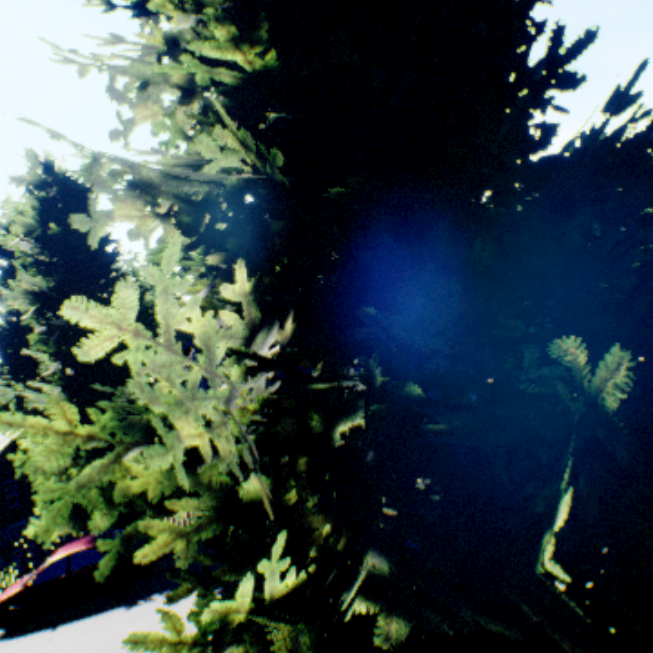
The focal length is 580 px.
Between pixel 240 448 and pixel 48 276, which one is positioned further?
pixel 48 276

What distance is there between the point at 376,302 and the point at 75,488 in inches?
113

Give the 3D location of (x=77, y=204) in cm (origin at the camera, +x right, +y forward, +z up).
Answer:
(-1013, 2262, 500)

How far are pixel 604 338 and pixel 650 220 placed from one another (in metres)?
1.57

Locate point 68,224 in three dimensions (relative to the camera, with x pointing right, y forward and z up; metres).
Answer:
(-10.73, 23.20, 4.29)

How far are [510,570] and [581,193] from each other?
2.69m

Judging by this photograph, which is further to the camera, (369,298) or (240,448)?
(369,298)

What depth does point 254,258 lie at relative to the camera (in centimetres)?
467

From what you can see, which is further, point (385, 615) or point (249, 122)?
point (249, 122)

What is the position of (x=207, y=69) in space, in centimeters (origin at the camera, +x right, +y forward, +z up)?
(-88, 403, 189)

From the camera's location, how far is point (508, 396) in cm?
301

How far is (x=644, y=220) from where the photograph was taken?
4.79 metres

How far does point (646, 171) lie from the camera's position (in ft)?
15.6

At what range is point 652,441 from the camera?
362 centimetres

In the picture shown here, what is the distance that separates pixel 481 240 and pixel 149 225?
2939mm

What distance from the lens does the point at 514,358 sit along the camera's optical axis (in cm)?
331

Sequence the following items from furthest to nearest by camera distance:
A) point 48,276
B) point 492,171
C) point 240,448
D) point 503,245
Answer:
point 48,276 > point 503,245 > point 240,448 > point 492,171

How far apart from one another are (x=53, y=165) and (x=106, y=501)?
20674mm

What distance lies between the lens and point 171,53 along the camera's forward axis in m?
4.83

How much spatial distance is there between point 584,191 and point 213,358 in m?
2.94

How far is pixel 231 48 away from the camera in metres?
3.74

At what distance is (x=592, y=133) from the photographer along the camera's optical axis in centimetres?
434

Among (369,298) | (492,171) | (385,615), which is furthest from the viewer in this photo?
(369,298)
